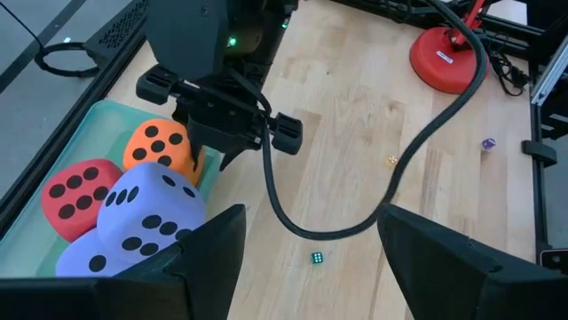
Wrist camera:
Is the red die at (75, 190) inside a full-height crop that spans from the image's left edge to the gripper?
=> Yes
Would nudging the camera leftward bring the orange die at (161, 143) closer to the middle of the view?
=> Yes
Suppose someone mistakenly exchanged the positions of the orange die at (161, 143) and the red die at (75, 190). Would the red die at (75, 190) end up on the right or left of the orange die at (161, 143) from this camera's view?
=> Right
